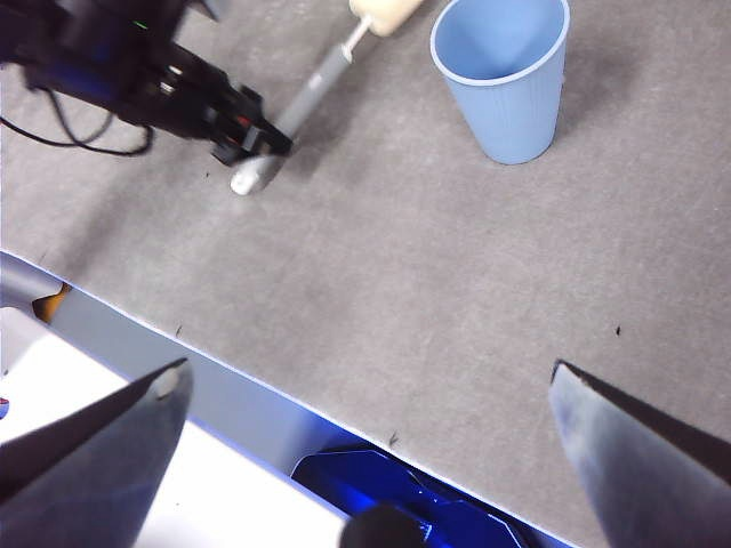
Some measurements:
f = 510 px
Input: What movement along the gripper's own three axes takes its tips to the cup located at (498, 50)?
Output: right by 9 centimetres / up by 9 centimetres / forward by 28 centimetres
